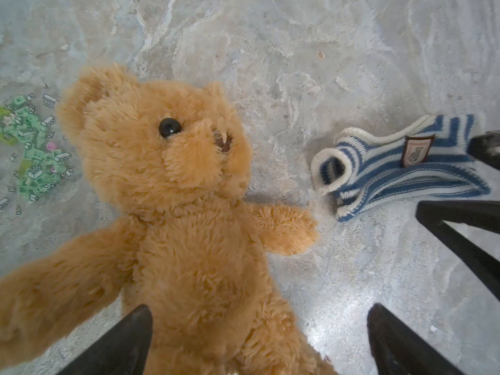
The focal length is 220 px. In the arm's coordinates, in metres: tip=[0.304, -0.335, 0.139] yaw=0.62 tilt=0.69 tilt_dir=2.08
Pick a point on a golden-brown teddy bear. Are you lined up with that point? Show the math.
Golden-brown teddy bear: pixel (185, 238)
Going straight down, the gripper lands at: (249, 291)
Offset right in the image: about -0.041 m
Offset up in the image: about 0.030 m
Image right, in the arm's axes = (cos(yaw), sin(yaw)) = (cos(0.62), sin(0.62)) = (0.814, 0.581)
Image up, in the arm's axes = (-sin(yaw), cos(yaw)) = (-0.581, 0.814)
Move = offset right * image right + offset up * image up = -0.041 * (0.814, 0.581) + 0.030 * (-0.581, 0.814) = (-0.051, 0.001) m
Target = tip + move = (0.304, -0.335) + (-0.051, 0.001) = (0.253, -0.334) m
Distance to move = sqrt((-0.051)^2 + 0.001^2) = 0.051 m
Lined up (within 0.02 m)? 0.051 >= 0.02, so no
